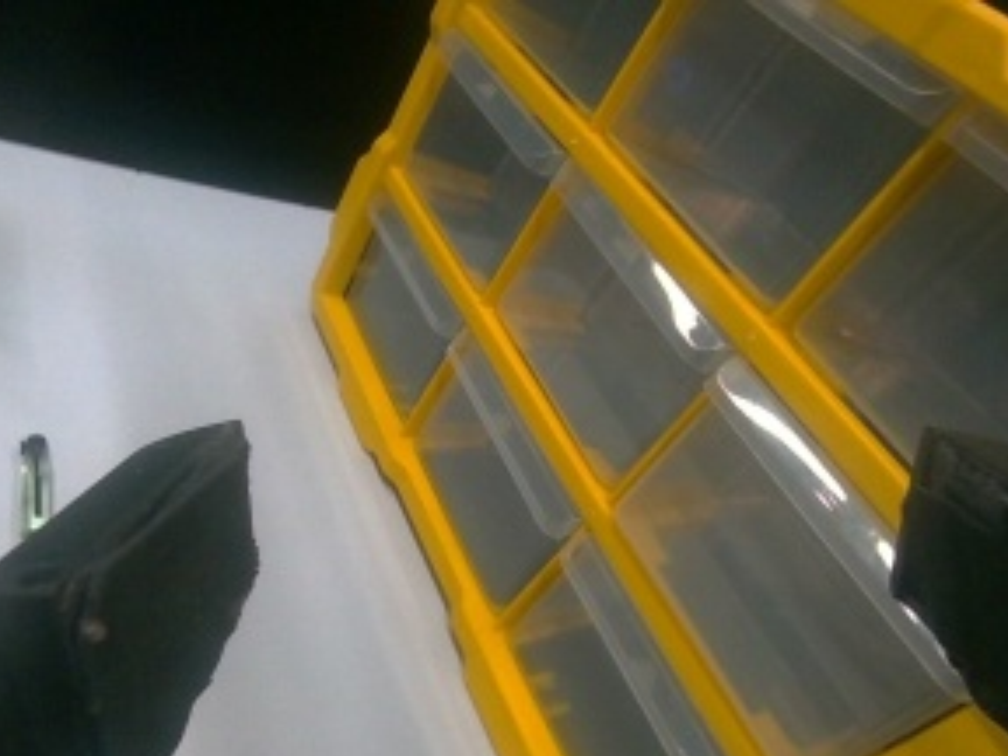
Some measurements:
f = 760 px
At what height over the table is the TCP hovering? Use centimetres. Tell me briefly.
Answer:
The fingertips are 22.8 cm off the table.
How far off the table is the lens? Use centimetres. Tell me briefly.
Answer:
The lens's height over the table is 29.4 cm.
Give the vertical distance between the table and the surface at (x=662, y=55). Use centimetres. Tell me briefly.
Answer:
Measured up from the table, the surface at (x=662, y=55) is at 25.1 cm.
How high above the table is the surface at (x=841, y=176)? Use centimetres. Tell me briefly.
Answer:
Relative to the table, the height of the surface at (x=841, y=176) is 25.9 cm.
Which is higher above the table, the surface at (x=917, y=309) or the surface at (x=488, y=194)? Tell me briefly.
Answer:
The one that's higher is the surface at (x=917, y=309).
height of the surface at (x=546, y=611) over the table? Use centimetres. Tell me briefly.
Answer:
Measured up from the table, the surface at (x=546, y=611) is at 5.8 cm.
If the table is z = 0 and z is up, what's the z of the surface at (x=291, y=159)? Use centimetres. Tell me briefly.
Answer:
Relative to the table, the height of the surface at (x=291, y=159) is 3.1 cm.
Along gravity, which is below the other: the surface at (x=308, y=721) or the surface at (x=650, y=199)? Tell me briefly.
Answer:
The one that's lower is the surface at (x=308, y=721).
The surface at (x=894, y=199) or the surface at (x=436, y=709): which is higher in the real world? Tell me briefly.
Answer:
The one that's higher is the surface at (x=894, y=199).
